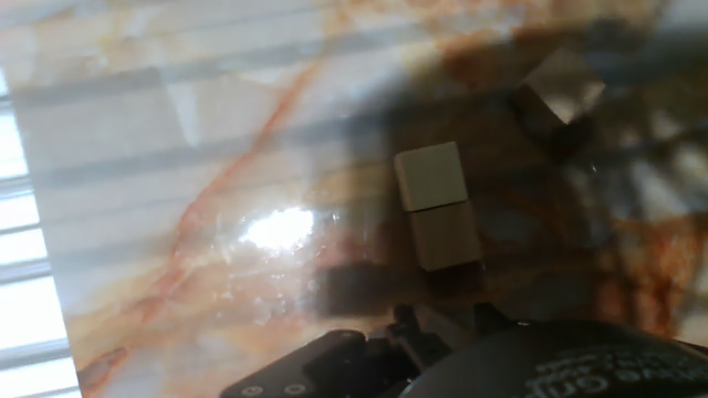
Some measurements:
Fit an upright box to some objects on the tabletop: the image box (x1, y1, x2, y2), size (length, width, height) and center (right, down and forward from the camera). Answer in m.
1. beige wooden block: [511, 49, 605, 138], [0.034, 0.033, 0.030], [0.105, -0.056, 0.267] m

